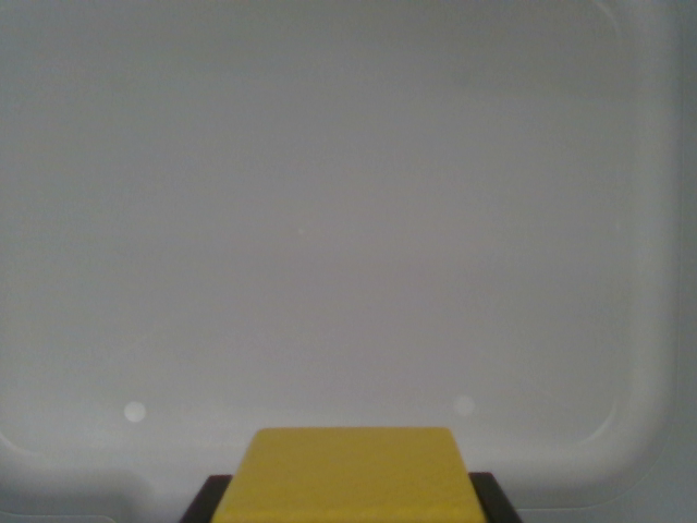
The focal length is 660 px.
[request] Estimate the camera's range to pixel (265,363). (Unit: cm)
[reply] 49.8 centimeters
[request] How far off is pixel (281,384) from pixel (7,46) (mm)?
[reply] 316 millimeters
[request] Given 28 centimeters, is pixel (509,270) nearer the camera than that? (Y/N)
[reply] N
